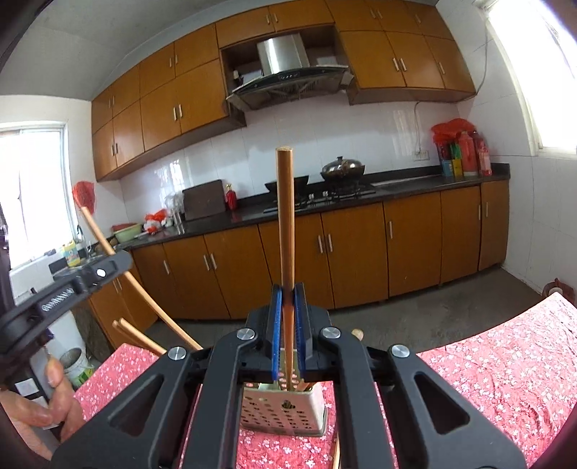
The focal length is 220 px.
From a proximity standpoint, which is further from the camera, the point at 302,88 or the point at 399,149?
the point at 399,149

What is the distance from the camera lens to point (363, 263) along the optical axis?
1.316m

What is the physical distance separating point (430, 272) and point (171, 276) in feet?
6.108

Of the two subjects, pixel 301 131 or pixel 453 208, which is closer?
pixel 453 208

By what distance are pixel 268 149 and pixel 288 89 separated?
0.547 m

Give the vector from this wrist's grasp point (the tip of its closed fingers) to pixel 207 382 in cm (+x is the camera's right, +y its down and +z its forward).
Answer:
(-2.5, 0.7, -7.7)

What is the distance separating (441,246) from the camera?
4.011 ft

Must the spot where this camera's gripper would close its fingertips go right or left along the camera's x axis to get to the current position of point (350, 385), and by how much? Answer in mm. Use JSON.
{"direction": "right", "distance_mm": 17}

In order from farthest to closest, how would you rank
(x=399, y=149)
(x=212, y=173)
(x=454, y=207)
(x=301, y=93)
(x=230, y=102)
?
(x=212, y=173), (x=399, y=149), (x=301, y=93), (x=230, y=102), (x=454, y=207)

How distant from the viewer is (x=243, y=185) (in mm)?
1836

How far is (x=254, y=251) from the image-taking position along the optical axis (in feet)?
4.476

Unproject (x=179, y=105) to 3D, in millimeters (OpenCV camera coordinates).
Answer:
(-830, -982, 1348)

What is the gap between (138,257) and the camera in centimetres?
150.3

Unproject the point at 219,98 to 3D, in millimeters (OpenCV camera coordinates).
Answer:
(-486, -961, 1314)

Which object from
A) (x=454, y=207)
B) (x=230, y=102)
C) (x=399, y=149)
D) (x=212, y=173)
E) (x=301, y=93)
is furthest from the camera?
(x=212, y=173)

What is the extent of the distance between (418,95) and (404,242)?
3.954ft

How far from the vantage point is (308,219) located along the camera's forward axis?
50.28 inches

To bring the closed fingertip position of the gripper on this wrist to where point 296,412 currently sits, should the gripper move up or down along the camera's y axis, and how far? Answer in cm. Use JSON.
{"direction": "down", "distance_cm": 16.5}

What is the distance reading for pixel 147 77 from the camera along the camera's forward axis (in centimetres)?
128.5

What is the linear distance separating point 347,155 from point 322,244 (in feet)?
2.730

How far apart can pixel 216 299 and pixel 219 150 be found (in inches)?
48.72

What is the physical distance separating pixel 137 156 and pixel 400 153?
2234mm

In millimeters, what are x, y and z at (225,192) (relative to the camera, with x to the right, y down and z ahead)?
(-532, -360, 1839)

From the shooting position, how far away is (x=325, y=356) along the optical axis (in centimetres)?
6.9

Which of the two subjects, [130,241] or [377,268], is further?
[130,241]

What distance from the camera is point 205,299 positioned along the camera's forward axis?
151.7 centimetres

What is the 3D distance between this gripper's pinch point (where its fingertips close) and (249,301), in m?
1.434
